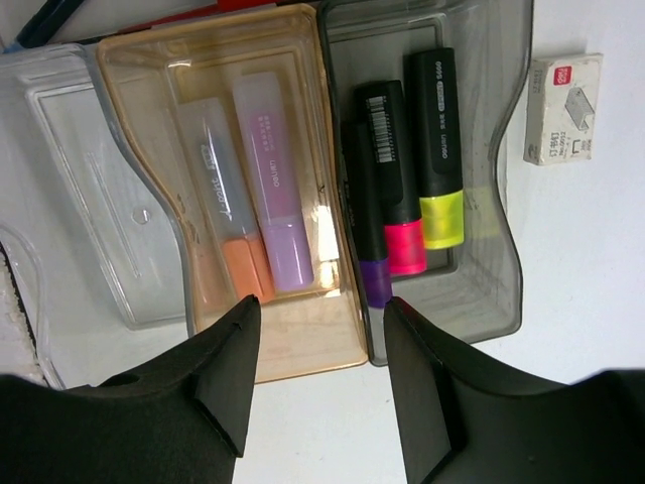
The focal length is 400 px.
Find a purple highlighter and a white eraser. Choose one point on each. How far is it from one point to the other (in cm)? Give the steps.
Purple highlighter: pixel (256, 91), depth: about 19.4 cm
White eraser: pixel (562, 83), depth: about 20.0 cm
Difference in the image plane: about 15.5 cm
Depth difference = 20.0 - 19.4 = 0.6 cm
Distance = sqrt(difference in the image plane^2 + depth difference^2) = sqrt(15.5^2 + 0.6^2) = 15.5 cm
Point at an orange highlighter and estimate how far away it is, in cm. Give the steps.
Location: (203, 118)
Edge pixels: (207, 207), (248, 195)
Span in pixels = sqrt((248 - 207)^2 + (207 - 195)^2) = 43 px
Actual span: about 2.3 cm
Distance = focal length * actual span / span in pixels = 400 * 2.3 / 43 = 21.4 cm
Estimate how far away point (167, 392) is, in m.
0.063
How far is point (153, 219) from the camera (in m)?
0.229
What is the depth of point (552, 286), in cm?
26.8
